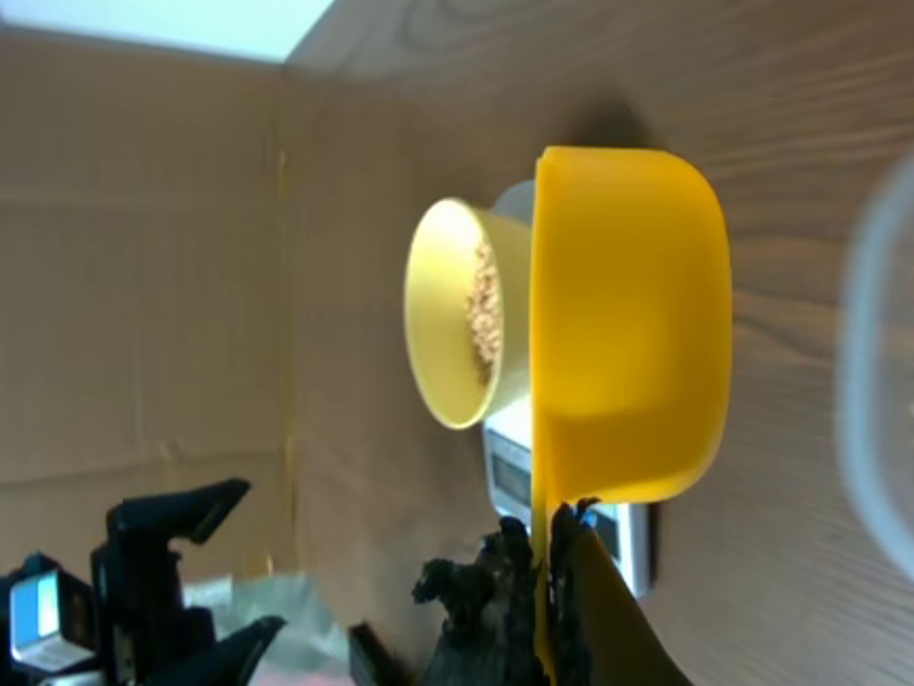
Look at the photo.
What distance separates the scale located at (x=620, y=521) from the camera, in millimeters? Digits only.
347

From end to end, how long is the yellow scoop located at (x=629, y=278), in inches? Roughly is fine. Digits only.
2

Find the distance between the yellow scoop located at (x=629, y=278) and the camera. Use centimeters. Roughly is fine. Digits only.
11

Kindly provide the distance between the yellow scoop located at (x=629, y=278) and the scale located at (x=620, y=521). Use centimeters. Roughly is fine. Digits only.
26

